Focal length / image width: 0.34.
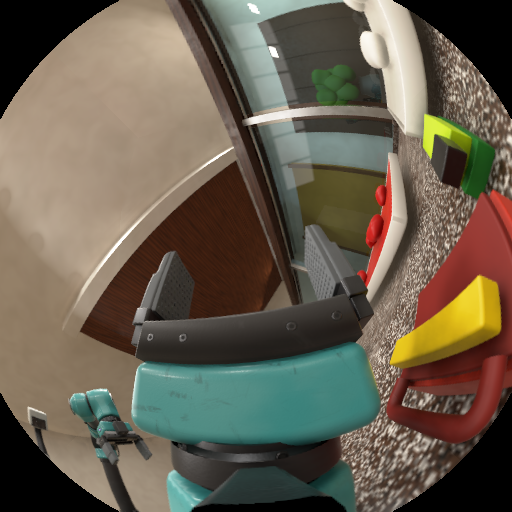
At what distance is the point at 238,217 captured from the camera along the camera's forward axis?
9.694 feet

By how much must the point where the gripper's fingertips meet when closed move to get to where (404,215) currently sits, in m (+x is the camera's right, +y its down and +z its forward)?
(0.371, -0.100, 0.178)

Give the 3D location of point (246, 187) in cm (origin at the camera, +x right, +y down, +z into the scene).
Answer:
(-16.6, -119.7, 289.1)

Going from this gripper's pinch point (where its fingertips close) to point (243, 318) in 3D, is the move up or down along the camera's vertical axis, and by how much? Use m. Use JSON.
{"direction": "down", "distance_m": 0.023}

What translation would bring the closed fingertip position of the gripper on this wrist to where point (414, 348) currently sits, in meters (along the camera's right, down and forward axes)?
(0.103, 0.053, -0.069)

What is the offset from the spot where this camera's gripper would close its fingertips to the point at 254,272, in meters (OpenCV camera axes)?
(-0.023, 0.361, 3.698)

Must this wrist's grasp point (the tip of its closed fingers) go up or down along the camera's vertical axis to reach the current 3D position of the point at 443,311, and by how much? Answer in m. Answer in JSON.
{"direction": "down", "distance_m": 0.026}

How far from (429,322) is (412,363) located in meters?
0.033

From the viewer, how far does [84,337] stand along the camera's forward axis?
128.9 cm

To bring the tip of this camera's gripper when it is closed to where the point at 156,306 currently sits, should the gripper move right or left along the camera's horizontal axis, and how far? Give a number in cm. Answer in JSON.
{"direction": "left", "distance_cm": 4.6}

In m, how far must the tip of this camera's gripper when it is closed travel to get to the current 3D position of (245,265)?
3.375

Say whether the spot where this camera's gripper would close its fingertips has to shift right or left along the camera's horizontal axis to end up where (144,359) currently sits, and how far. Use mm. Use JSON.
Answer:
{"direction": "left", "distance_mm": 39}

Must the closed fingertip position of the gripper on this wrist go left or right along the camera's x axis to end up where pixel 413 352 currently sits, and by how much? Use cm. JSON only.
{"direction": "right", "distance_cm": 10.2}

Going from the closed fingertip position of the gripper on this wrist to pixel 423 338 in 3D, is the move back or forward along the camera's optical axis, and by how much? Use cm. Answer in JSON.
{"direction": "back", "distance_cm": 7.4}

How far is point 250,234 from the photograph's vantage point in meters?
3.352

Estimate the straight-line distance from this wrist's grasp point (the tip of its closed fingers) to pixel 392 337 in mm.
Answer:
380

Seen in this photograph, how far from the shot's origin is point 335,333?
0.054m

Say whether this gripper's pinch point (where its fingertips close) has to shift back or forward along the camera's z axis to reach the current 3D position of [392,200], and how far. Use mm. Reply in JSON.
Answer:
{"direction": "forward", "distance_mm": 221}

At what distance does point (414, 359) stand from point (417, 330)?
0.019 m

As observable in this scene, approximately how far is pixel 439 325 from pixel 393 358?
0.060 meters
